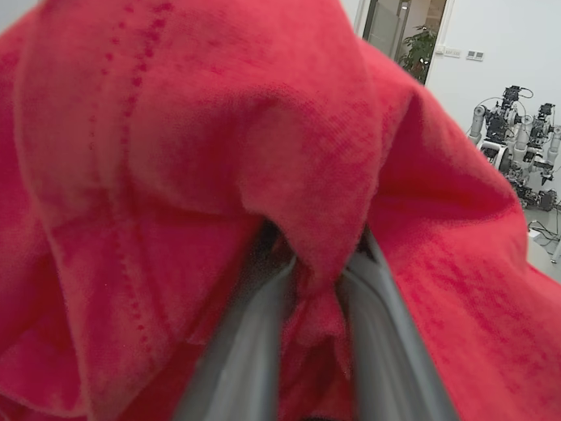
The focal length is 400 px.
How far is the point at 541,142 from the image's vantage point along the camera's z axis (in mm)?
3072

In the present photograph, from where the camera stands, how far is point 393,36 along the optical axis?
439.3 cm

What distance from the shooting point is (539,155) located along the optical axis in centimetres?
309.8

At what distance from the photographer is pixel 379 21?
4.488 metres

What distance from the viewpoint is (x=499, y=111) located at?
2.529 meters

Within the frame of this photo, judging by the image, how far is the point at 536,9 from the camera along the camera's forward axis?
124.45 inches

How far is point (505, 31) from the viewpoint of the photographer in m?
3.338

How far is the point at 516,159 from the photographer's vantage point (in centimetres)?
258.2

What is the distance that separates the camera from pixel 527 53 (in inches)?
127.37
